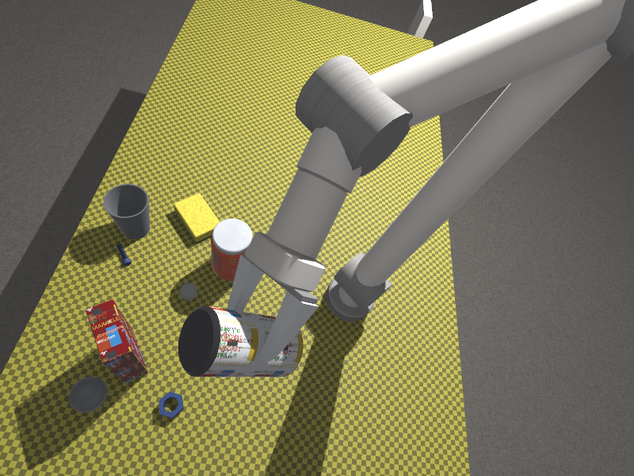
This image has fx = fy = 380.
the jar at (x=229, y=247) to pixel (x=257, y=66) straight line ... 74 centimetres.
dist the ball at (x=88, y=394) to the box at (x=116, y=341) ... 14 centimetres.
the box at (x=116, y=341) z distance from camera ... 57 centimetres.
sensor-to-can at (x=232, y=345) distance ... 36 centimetres.
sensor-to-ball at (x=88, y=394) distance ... 63 centimetres.
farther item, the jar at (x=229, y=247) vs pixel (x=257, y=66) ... Pixel (x=257, y=66).
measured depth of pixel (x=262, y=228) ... 92 centimetres.
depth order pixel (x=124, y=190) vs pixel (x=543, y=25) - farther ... Pixel (x=124, y=190).
